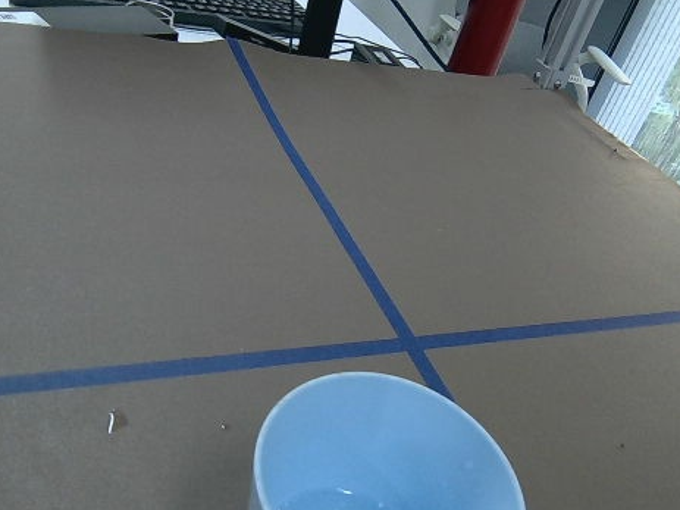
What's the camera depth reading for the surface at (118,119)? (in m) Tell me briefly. 0.483 m from the camera.
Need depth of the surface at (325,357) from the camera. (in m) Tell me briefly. I'd say 0.342 m.
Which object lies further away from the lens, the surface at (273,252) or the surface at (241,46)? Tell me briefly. The surface at (241,46) sits farther back.
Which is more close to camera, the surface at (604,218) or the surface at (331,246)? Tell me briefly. Looks like the surface at (331,246).
